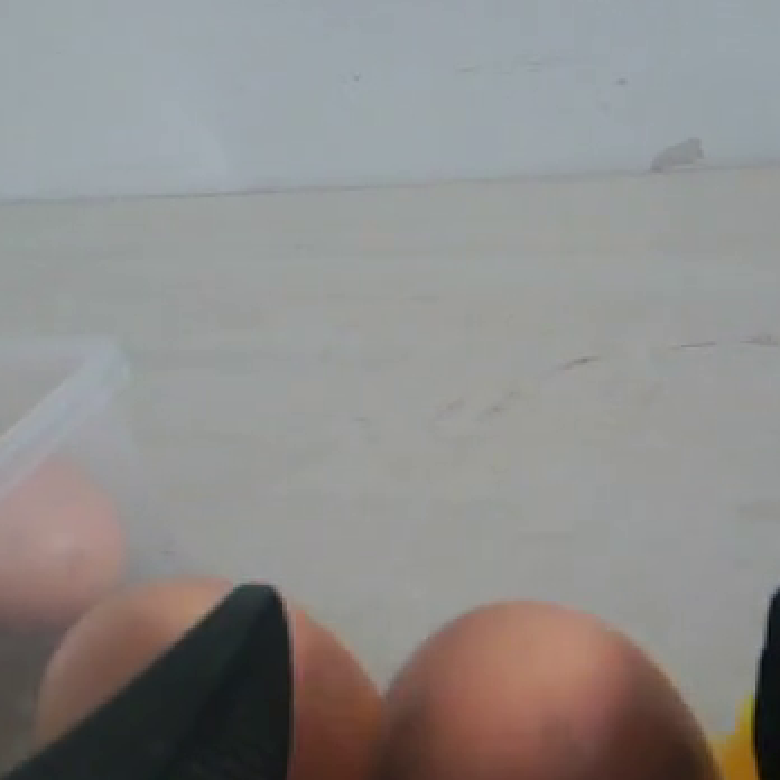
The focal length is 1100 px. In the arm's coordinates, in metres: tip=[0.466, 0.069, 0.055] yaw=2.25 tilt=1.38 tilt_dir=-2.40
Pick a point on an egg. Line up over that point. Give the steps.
Egg: pixel (539, 772)
Spot straight below the gripper: (529, 659)
Gap right in the picture ≈ 0.001 m
Gap up in the picture ≈ -0.016 m
Picture right, in the arm's axes = (cos(yaw), sin(yaw)) = (cos(2.25), sin(2.25)) = (-0.628, 0.778)
Picture up, in the arm's axes = (-sin(yaw), cos(yaw)) = (-0.778, -0.628)
Move = gap right × picture right + gap up × picture up = 0.001 × (-0.628, 0.778) + (-0.016) × (-0.778, -0.628) = (0.012, 0.011) m
Target = tip + move = (0.466, 0.069) + (0.012, 0.011) = (0.478, 0.080) m
Length of the move = √(0.012² + 0.011²) = 0.016 m
Lined up before moving (within 0.02 m)? 0.016 < 0.02, so yes
